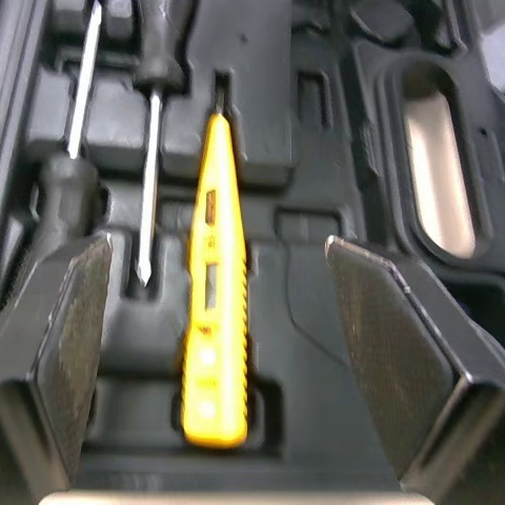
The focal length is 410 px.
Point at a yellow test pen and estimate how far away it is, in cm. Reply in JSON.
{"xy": [213, 316], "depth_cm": 12.8}
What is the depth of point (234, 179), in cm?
14.8
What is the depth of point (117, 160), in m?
0.15
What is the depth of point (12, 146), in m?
0.13
